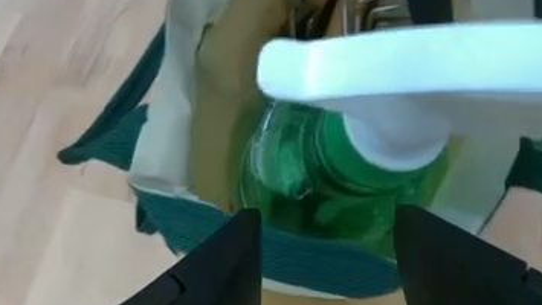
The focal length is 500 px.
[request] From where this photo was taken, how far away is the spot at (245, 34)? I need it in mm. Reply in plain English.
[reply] The camera sees the spot at (245, 34) at a depth of 215mm.
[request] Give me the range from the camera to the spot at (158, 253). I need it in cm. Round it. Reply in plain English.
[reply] The camera is separated from the spot at (158, 253) by 30cm.
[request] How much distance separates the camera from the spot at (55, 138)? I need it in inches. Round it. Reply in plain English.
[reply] The distance from the camera to the spot at (55, 138) is 13in.
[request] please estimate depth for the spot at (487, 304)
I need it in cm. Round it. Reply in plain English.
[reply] The z-distance from the camera to the spot at (487, 304) is 7cm.
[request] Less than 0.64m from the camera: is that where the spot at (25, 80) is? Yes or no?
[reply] yes
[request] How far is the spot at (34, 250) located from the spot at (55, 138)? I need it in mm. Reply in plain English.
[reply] Measured point to point, the spot at (34, 250) and the spot at (55, 138) are 74mm apart.
